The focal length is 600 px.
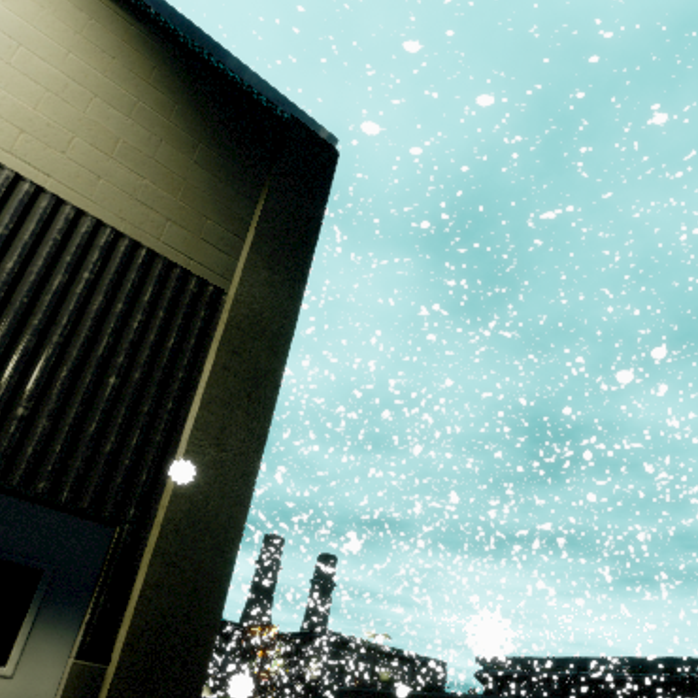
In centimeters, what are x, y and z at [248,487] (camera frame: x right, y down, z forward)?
(-88, 125, 521)

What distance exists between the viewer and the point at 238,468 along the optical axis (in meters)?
5.23

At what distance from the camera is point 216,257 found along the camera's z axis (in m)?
6.23

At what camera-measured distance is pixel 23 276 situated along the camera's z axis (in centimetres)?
503

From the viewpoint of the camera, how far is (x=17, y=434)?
14.8 feet

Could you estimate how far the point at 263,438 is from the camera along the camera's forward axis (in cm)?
550

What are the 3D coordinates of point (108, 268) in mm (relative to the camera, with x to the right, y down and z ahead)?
(-2068, -632, 5489)

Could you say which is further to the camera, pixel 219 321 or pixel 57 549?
pixel 219 321

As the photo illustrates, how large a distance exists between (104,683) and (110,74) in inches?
214

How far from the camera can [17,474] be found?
173 inches

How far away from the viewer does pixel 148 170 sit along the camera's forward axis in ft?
20.2

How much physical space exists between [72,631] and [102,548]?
64 centimetres

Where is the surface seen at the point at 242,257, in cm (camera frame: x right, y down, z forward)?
(-106, -85, 633)

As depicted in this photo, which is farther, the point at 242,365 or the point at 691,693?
the point at 691,693

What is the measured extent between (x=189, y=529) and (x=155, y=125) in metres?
4.00

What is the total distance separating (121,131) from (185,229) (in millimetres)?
1034

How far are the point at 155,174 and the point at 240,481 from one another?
3086mm

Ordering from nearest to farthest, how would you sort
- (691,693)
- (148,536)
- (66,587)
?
(66,587) < (148,536) < (691,693)

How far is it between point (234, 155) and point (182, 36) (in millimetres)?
1300

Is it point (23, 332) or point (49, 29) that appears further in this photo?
point (49, 29)

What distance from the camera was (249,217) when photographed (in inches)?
264

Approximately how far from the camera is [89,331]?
203 inches

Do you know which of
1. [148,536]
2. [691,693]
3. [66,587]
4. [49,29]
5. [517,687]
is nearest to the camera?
[66,587]
